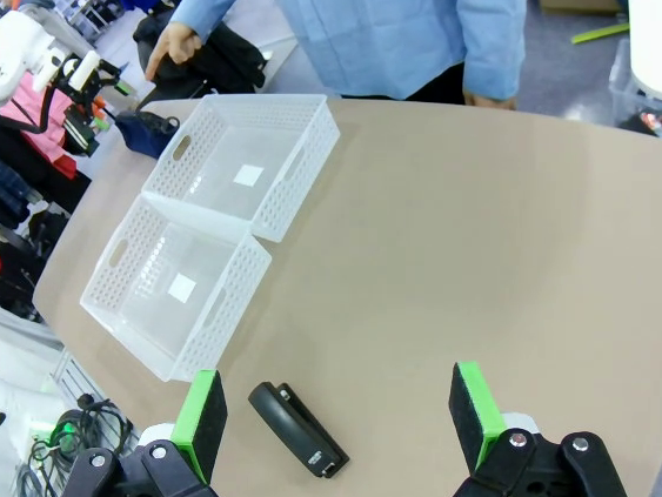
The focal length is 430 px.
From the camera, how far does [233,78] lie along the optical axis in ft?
7.22

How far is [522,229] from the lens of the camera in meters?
0.43

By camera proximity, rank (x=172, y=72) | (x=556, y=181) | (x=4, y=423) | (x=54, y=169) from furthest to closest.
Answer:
(x=172, y=72) → (x=54, y=169) → (x=4, y=423) → (x=556, y=181)

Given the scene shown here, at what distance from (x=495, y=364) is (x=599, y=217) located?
19.3cm

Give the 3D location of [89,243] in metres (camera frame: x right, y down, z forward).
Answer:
(-0.525, -0.012, 0.829)

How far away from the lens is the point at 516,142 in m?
0.48

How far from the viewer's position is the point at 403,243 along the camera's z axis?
49.0cm

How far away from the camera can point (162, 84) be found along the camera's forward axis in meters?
2.26

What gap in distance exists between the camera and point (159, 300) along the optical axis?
0.64m

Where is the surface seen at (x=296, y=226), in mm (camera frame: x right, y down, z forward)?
(-46, -30, 575)

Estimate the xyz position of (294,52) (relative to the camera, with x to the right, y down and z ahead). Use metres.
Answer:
(-0.235, -1.266, 2.552)

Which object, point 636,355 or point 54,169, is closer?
point 636,355

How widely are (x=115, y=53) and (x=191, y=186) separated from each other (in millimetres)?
4501

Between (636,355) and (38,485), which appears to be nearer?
(636,355)

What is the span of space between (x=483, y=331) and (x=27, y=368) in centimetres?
212.5

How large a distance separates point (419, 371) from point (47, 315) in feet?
2.70

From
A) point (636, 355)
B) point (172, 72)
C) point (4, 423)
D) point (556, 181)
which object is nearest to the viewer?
point (636, 355)

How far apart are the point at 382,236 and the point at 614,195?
0.28 m

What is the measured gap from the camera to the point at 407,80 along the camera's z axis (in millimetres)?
640

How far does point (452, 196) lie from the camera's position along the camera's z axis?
488 mm

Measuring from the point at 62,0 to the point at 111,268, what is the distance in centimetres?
508.9

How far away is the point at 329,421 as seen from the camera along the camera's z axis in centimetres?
43.1

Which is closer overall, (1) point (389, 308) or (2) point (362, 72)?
(1) point (389, 308)
